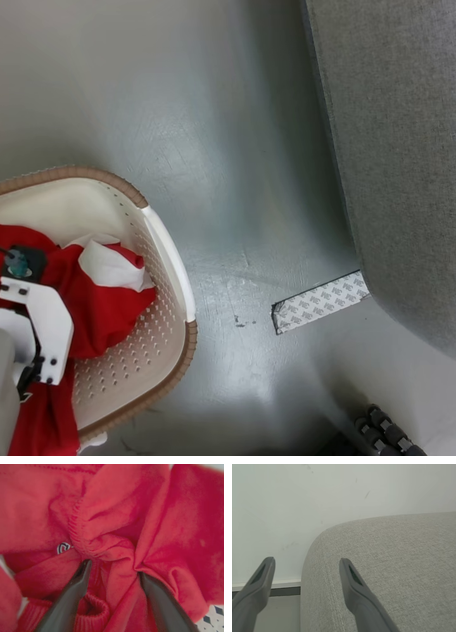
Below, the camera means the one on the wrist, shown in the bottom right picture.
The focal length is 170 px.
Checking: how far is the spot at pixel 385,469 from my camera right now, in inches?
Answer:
The distance between the lens and the spot at pixel 385,469 is 17.1 inches.
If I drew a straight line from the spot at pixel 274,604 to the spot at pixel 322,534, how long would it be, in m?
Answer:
Taking depth into account, the spot at pixel 274,604 and the spot at pixel 322,534 are 0.371 metres apart.
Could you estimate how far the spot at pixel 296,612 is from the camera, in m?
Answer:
The spot at pixel 296,612 sits 0.514 metres from the camera.
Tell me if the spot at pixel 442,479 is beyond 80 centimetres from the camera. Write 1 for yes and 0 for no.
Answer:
0
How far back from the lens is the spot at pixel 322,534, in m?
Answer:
In this image, the depth of the spot at pixel 322,534 is roughly 0.307 metres.
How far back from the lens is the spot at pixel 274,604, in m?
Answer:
In camera coordinates, the spot at pixel 274,604 has a depth of 0.525 metres.
